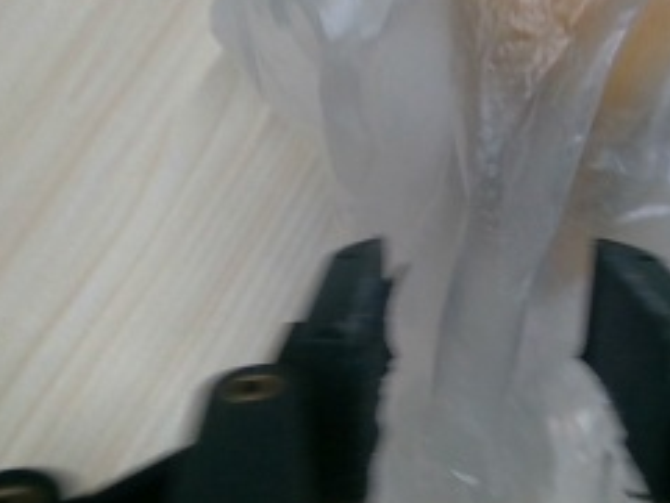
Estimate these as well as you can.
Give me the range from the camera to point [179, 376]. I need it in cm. 23.1 cm from the camera.
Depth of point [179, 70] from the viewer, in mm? Approximately 281 mm.
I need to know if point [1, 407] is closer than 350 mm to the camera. yes
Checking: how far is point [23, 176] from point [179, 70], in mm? Around 78 mm.
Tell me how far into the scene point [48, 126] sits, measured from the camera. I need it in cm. Around 28.6 cm.
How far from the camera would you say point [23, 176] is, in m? 0.278 m from the camera.
